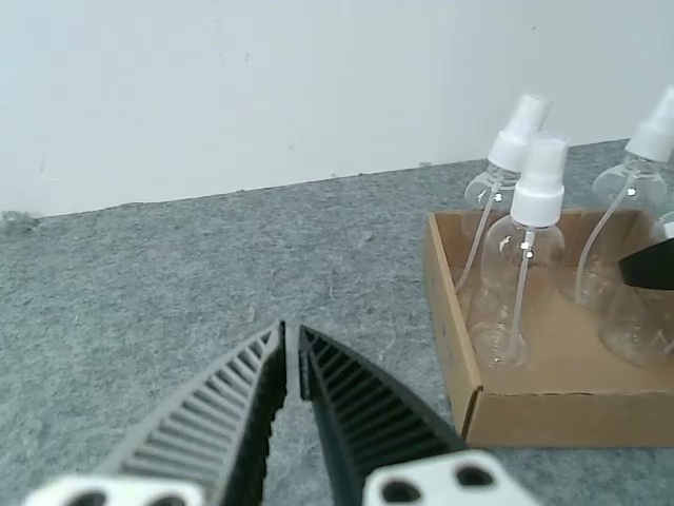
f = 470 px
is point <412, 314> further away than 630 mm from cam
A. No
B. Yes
A.
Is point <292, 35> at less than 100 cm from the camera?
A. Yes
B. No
A.
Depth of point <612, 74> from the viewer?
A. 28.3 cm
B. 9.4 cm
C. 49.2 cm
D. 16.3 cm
C.
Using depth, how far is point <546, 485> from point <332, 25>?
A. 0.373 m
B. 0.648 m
A.
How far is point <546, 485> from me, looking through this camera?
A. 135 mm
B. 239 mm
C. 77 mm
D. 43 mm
B.
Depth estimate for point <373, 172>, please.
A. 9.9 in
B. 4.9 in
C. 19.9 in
C.
